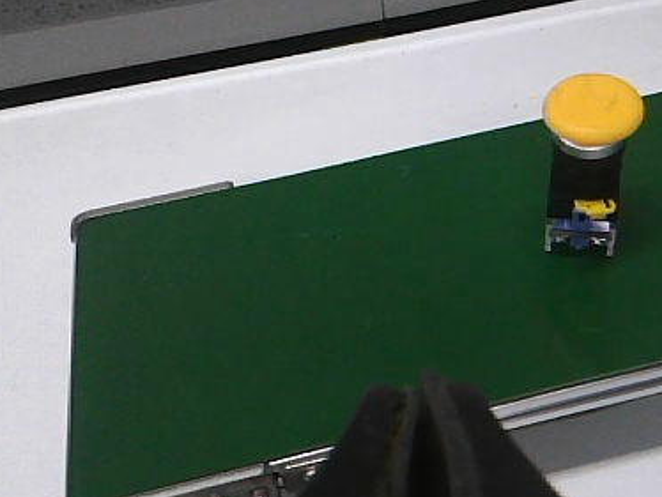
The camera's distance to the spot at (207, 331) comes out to 37.8cm.
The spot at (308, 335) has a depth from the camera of 36.9cm.
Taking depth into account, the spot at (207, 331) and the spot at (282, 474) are 7.4cm apart.
